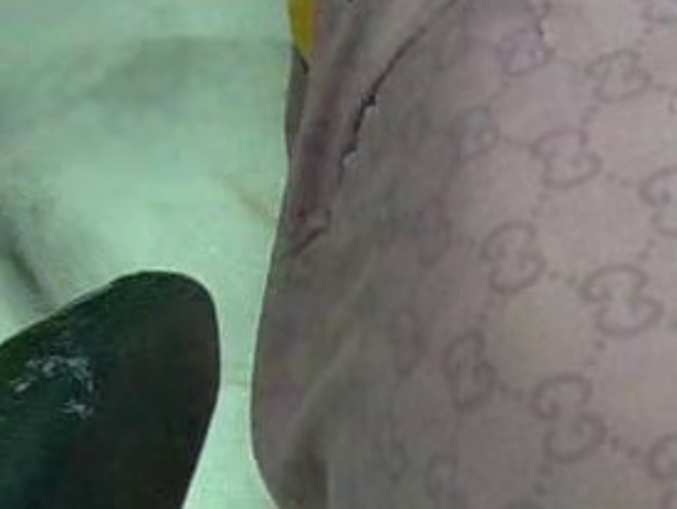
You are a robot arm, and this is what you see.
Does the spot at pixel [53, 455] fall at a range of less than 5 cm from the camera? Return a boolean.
false
